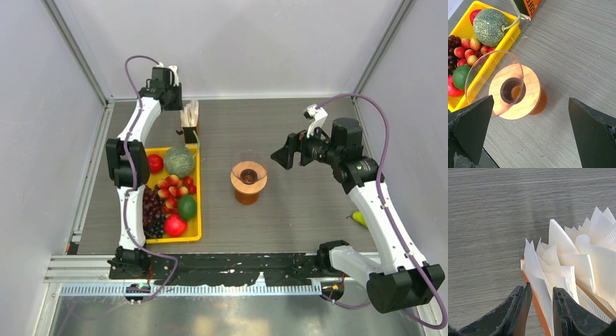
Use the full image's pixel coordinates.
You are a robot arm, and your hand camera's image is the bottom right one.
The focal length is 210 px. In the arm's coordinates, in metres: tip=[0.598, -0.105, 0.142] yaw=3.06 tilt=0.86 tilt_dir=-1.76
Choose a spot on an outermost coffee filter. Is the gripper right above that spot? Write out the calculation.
Outermost coffee filter: pixel (537, 278)
Going straight down, the gripper lands at: (537, 287)
Error right in the image ≈ 0.000 m
Error up in the image ≈ 0.008 m
Image right, in the arm's axes = (cos(yaw), sin(yaw)) = (cos(3.06), sin(3.06)) = (-0.997, 0.082)
Image up, in the arm's axes = (-sin(yaw), cos(yaw)) = (-0.082, -0.997)
Move = error right * image right + error up * image up = 0.000 * (-0.997, 0.082) + 0.008 * (-0.082, -0.997) = (-0.001, -0.008) m
New position = tip + move = (0.598, -0.105) + (-0.001, -0.008) = (0.597, -0.113) m
Distance to move = sqrt((-0.001)^2 + (-0.008)^2) = 0.008 m
Lined up (within 0.02 m)? 0.008 < 0.02, so yes
